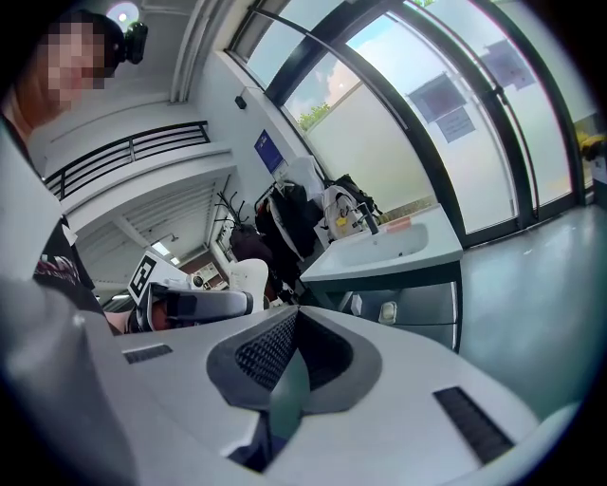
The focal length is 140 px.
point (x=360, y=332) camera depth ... 68 mm
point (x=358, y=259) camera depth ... 784 mm
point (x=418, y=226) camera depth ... 519 mm
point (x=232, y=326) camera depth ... 72 mm
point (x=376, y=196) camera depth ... 1352 mm
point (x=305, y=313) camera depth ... 94 mm
